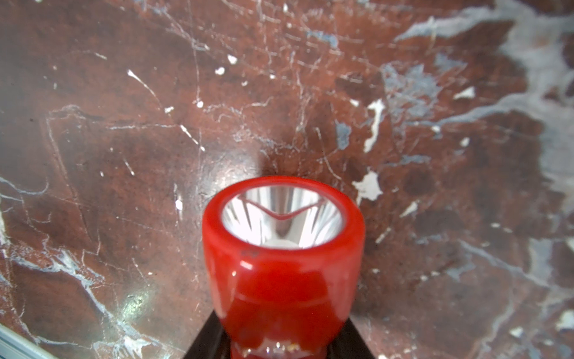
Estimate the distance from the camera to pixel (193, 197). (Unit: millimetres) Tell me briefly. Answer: 97 mm from the camera.
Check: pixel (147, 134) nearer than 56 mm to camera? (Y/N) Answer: N.
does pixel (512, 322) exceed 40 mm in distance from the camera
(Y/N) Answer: Y.
